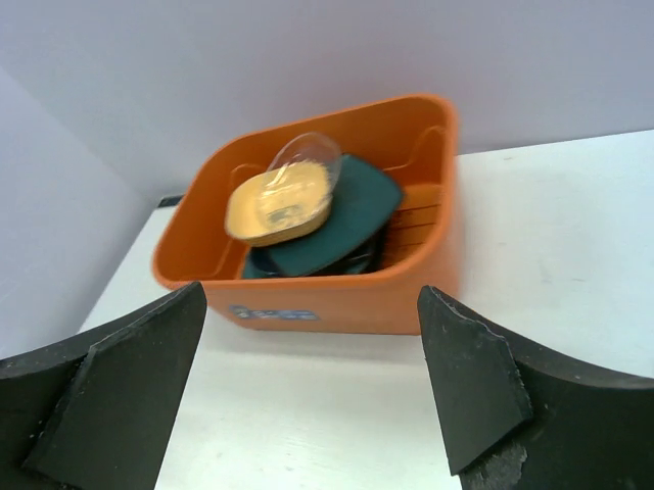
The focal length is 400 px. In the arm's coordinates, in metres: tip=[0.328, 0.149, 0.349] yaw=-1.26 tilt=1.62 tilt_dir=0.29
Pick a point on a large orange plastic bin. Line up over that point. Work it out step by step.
Large orange plastic bin: at (405, 135)
Going straight down, the gripper lands at: (467, 485)
Gap right in the image ≈ 0.026 m, after correcting for the viewing angle (in raw pixels, the point is left of the landing spot)
Gap up in the image ≈ 0.390 m
Image right, in the arm's axes = (cos(yaw), sin(yaw)) = (cos(-1.26), sin(-1.26)) = (0.306, -0.952)
Image up, in the arm's axes = (-sin(yaw), cos(yaw)) = (0.952, 0.306)
Move = gap right × image right + gap up × image up = 0.026 × (0.306, -0.952) + 0.390 × (0.952, 0.306) = (0.379, 0.095) m
Target = tip + move = (0.328, 0.149) + (0.379, 0.095) = (0.707, 0.244) m
Distance to move = √(0.379² + 0.095²) = 0.391 m
Lined up before moving (within 0.02 m)? 0.391 ≥ 0.02, so no
